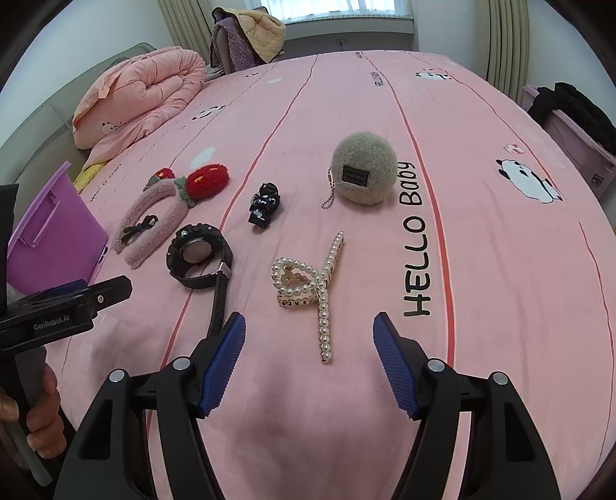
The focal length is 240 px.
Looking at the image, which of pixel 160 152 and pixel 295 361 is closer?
pixel 295 361

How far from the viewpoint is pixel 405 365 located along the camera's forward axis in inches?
3.07

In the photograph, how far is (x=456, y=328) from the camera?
0.16 metres

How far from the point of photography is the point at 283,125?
40.9 cm

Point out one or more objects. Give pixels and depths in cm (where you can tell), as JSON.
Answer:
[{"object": "folded peach quilt", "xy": [139, 92]}, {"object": "purple bin", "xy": [50, 239]}, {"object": "black watch", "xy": [198, 256], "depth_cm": 23.3}, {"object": "black keyring charm", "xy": [264, 206]}, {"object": "beige plush ball charm", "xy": [364, 173], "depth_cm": 20.5}]

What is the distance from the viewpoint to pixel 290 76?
0.70 m

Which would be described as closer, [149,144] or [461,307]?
[461,307]

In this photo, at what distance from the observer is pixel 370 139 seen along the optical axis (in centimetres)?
19.1

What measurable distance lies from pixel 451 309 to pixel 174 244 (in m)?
0.26

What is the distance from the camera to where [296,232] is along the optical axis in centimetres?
24.0

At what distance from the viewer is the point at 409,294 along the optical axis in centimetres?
18.3

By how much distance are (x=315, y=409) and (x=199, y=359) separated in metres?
0.11

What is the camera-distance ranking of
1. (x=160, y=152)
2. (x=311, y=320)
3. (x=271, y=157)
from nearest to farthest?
(x=311, y=320) < (x=271, y=157) < (x=160, y=152)

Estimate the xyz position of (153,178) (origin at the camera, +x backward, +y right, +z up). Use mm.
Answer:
(-332, -274, 149)

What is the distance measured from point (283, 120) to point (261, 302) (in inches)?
15.53

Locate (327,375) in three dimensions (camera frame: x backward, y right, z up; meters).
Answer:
(-0.161, 0.014, -0.083)

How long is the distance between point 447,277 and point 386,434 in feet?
0.45

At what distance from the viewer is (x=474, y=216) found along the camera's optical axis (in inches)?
8.05
